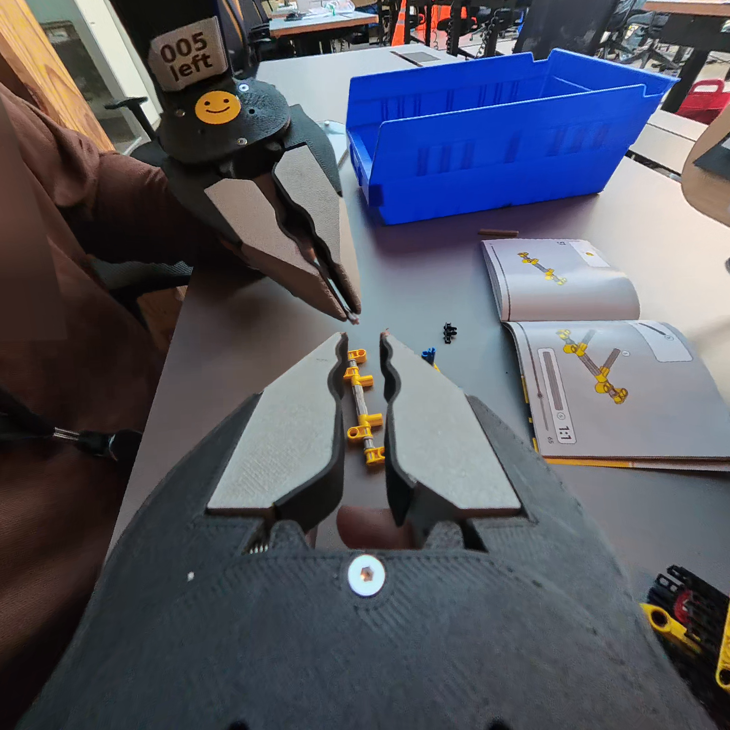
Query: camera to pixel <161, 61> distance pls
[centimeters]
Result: About 15.4 cm
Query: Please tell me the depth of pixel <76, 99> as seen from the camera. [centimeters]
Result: About 70.3 cm
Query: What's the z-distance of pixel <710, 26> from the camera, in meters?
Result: About 1.375 m
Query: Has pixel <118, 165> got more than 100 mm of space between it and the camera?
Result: Yes
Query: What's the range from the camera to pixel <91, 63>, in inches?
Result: About 124.2 in
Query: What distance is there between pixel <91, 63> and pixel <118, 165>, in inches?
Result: About 189.6 in
